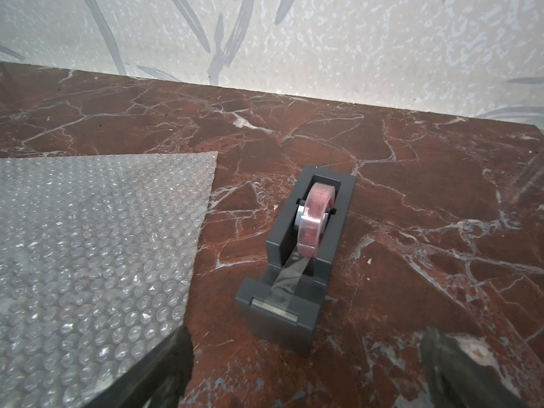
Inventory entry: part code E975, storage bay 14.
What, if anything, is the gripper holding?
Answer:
Nothing
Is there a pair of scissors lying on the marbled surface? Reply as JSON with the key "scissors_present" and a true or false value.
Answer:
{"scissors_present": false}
How far forward must the end effector still travel before its fingertips draw even with the tape dispenser @ (x=295, y=268) (cm)? Round it. Answer in JSON.
Answer:
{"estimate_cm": 4}
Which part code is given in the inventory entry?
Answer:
The part code is E975.
my fingertips and the bubble wrap @ (x=91, y=248), less than 10 centimetres apart? Answer in JSON.
Answer:
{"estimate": false}
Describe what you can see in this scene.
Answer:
A dark gray dispenser with a pinkish roll in it stands on a reddish-brown surface with a pale veined marble pattern. A sheet of clear bubbled plastic lies to its left. Behind the surface is a light wall covering with gray leaf-like shapes.
